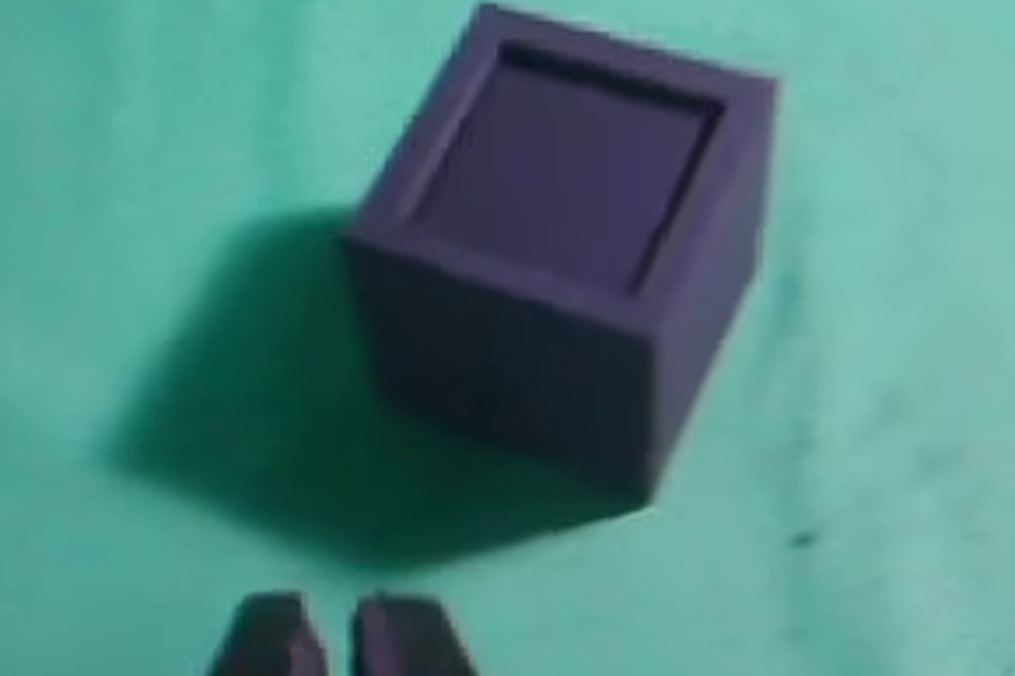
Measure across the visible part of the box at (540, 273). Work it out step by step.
True size ≈ 11.1 cm
Edge pixels: (478, 439), (628, 43)
Size in pixels = sqrt((628 - 478)^2 + (439 - 43)^2) = 423 px
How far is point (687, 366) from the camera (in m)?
0.428
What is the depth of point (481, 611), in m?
0.435
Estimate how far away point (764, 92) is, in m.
0.418
